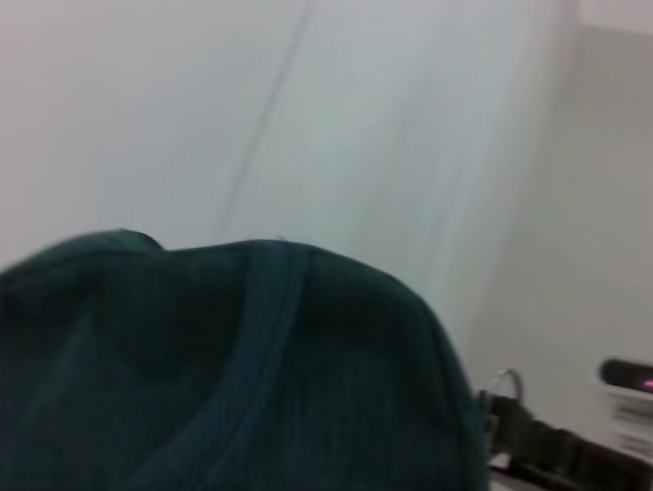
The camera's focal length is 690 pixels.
Depth estimate for point (428,61), please. Reply in plain English. Answer: Close to 1.00 m.
Point (620,5) is how far from point (562,198)? Reply in plain English. Answer: roughly 0.45 m
From this vantage point, how far off is point (567,26)? Reply in plain English. Answer: Roughly 1.50 m from the viewpoint.
Would you say point (620,5) or point (518,63) is farther from the camera? Reply in plain English. Answer: Probably point (620,5).
Which is further off, point (375,77) or point (562,198)? Reply in plain English. Answer: Point (562,198).
Depth to point (475,279), please. Reply in plain English. Answer: 1.49 m from the camera.
